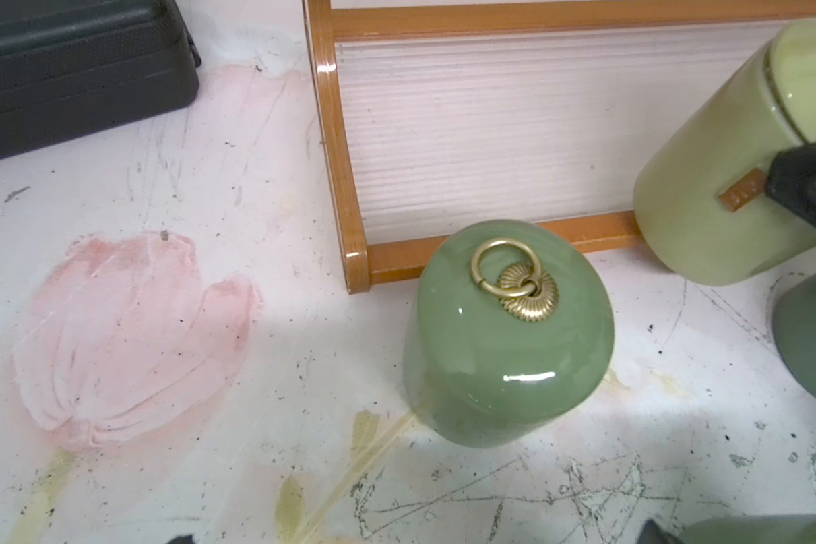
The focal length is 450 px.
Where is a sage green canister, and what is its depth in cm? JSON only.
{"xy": [505, 354], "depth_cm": 15.1}
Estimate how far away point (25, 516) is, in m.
0.19
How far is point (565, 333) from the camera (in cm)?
15.6
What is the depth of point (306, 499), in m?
0.20
